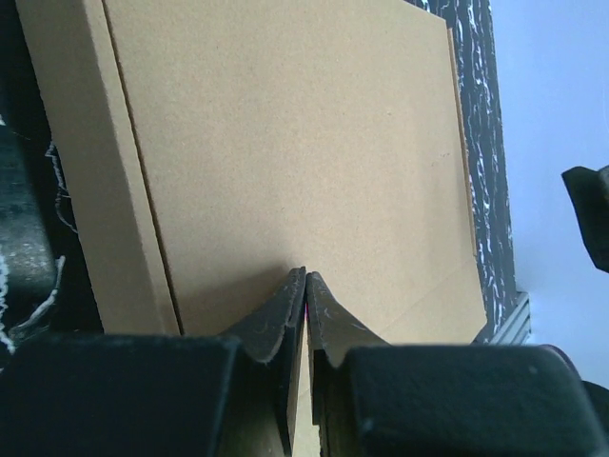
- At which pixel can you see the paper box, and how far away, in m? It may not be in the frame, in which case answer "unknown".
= x=286, y=143, 0.146 metres
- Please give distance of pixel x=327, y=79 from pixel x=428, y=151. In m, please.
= 0.105
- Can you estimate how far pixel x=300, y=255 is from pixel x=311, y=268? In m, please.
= 0.009
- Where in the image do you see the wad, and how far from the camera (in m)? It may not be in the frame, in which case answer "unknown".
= unknown
